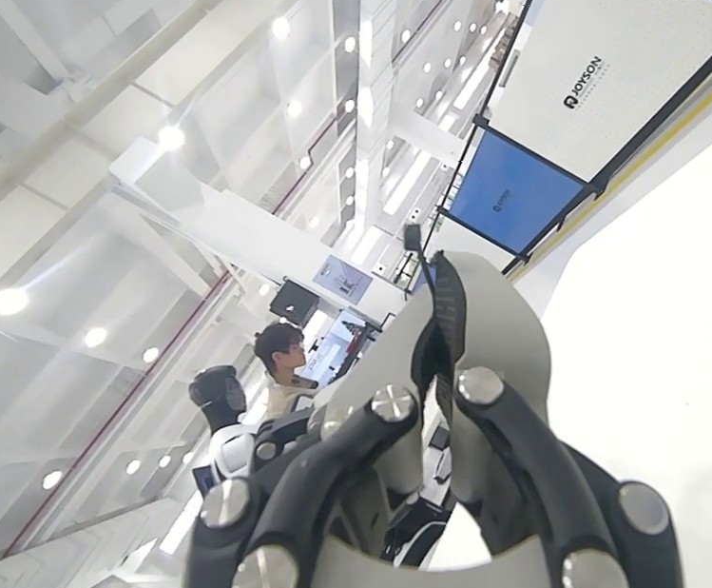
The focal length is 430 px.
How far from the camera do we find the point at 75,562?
556.1 cm

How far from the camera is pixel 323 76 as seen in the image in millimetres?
4986

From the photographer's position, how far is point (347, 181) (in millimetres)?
6051

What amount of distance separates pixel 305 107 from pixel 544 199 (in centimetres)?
334.7

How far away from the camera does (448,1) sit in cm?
539.2

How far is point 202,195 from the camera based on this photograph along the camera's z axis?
4026 mm

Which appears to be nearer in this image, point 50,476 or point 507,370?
point 507,370

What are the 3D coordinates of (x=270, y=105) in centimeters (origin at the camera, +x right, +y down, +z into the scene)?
(-81.5, -197.6, 473.8)

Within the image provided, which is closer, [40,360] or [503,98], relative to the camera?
[503,98]

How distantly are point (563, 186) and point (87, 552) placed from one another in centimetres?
623.4

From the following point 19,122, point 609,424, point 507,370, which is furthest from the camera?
point 19,122

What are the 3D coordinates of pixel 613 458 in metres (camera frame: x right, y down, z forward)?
(0.201, 0.130, 0.295)

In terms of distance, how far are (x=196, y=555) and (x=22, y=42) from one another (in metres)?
4.034

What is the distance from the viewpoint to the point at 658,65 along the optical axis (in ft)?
5.054

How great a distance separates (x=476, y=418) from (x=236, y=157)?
5048 mm

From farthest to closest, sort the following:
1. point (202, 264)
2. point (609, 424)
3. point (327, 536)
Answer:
point (202, 264), point (609, 424), point (327, 536)

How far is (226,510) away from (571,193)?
2830 millimetres

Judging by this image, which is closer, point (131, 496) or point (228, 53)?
point (228, 53)

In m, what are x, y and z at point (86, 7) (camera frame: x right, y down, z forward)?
(-1.720, -1.939, 3.376)

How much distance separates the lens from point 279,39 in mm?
4293

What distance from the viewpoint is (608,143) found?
6.567 ft

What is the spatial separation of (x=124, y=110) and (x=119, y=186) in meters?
0.550

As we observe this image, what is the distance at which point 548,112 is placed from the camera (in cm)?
209.8
